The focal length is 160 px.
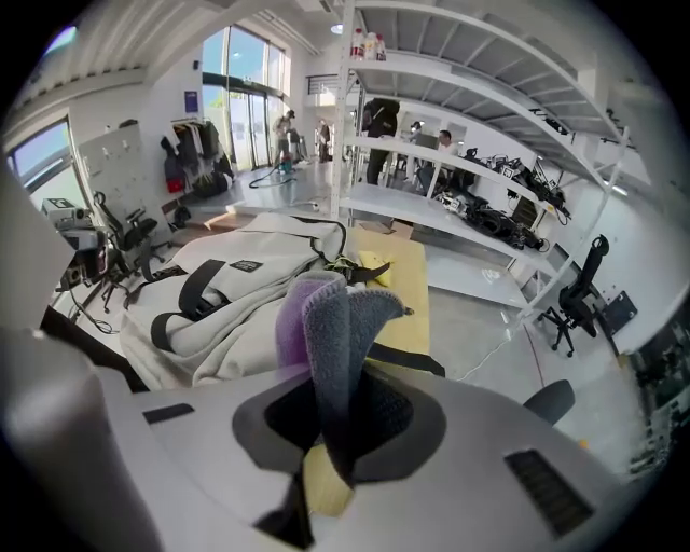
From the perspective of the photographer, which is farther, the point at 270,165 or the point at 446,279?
the point at 270,165

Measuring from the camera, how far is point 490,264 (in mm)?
1508

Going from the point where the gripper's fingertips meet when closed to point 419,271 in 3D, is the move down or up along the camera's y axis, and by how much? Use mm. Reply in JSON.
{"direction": "up", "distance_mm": 76}

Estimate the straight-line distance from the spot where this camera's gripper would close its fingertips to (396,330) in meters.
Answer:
0.175

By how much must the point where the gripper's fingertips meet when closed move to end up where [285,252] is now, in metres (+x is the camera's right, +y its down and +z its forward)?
(-0.103, -0.105, 0.188)

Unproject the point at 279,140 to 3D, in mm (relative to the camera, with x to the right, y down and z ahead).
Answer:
(-1610, -3523, 3203)

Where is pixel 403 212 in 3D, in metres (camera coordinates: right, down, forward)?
(0.369, -0.416, 0.928)

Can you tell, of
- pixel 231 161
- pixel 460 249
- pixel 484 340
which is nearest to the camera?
pixel 484 340

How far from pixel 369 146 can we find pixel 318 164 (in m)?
4.688

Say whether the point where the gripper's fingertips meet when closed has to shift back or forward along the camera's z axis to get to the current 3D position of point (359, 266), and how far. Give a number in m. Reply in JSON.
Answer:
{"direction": "forward", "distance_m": 0.178}

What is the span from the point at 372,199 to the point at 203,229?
89.22 inches

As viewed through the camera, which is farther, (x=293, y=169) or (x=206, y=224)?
(x=293, y=169)

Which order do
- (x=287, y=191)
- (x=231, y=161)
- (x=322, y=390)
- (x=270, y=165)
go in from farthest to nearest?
(x=270, y=165) > (x=231, y=161) > (x=287, y=191) > (x=322, y=390)

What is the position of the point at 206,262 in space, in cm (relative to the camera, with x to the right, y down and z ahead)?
(-21.5, -2.8, 21.1)

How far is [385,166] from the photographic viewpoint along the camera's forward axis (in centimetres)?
207.7

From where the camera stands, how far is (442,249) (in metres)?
1.599

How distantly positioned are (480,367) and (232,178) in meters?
4.837

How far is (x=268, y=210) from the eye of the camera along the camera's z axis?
6.074 ft

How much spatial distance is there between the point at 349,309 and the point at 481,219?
4.473ft

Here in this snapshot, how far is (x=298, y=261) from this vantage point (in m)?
0.258

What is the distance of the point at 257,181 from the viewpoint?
9.507ft

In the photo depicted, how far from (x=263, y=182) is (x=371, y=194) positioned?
112.19 inches

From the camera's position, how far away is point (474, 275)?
1.356 metres

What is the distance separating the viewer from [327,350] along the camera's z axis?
7.3 cm

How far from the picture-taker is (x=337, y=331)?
0.073 metres

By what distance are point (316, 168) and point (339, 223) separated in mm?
4600

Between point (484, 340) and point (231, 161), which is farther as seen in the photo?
point (231, 161)
